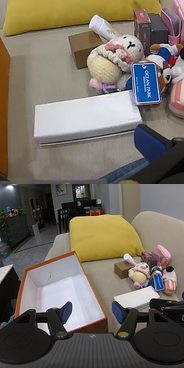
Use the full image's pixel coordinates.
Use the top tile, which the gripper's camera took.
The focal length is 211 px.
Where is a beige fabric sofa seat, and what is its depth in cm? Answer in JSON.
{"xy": [43, 68], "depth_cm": 43.5}
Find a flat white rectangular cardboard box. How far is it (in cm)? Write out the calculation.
Location: (88, 121)
Opposite edges: (34, 126), (138, 109)
Size in pixels = √((138 − 34)² + (126 − 109)²) = 105 px
Physical size ≈ 15.4 cm
Depth = focal length × physical size / size in pixels = 211 × 15.4 / 105 = 30.9 cm
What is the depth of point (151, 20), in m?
0.38
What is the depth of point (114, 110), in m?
0.30
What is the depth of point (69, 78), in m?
0.40
